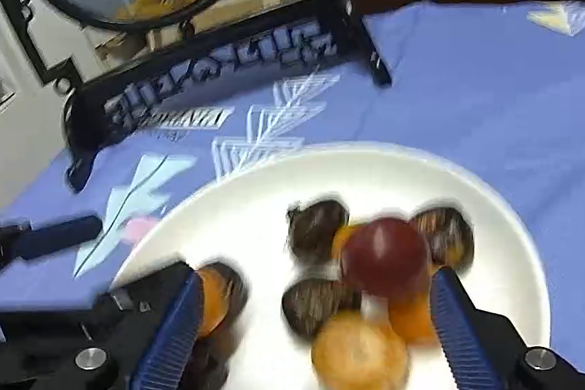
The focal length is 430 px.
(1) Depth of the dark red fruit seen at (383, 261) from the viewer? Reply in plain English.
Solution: I'd estimate 17.6 cm.
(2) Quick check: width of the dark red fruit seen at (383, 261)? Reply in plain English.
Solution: Around 3.9 cm across.
